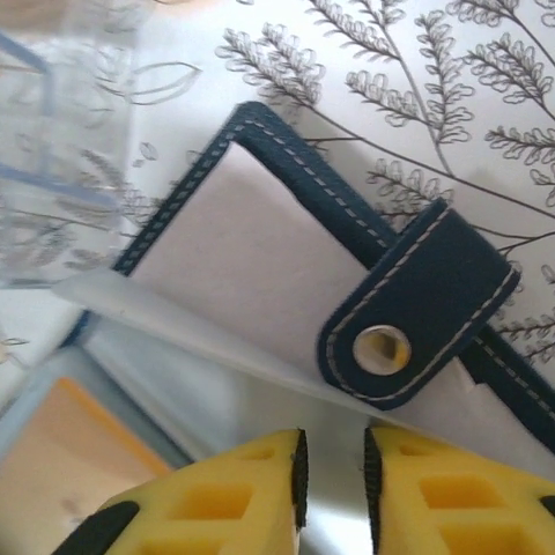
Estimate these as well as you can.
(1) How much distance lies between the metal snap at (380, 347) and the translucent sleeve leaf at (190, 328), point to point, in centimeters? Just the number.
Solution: 4.2
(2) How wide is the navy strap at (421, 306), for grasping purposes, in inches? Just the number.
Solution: 0.8
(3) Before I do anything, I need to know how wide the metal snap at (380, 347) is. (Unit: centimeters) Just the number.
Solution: 1.0
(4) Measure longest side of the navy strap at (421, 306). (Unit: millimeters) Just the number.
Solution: 38
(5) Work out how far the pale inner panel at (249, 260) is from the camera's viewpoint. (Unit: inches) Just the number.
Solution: 3.9
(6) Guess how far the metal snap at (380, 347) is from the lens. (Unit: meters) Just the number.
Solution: 0.084
